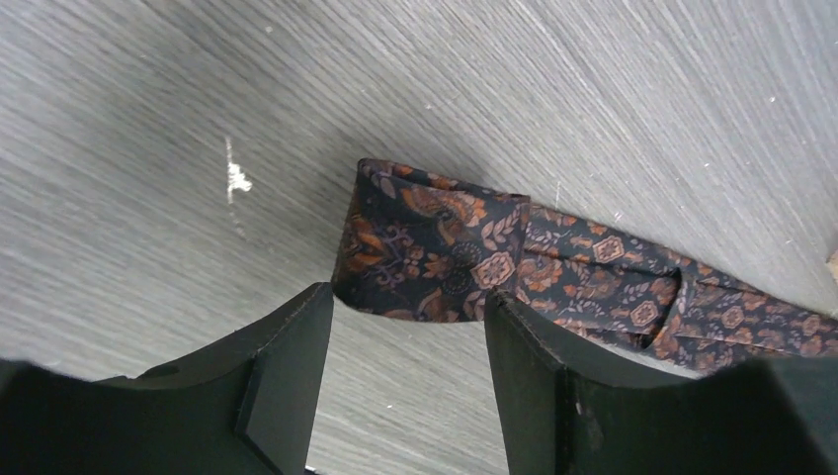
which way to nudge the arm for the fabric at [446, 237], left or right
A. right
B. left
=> A
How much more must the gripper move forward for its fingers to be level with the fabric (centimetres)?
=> 1.1 centimeters
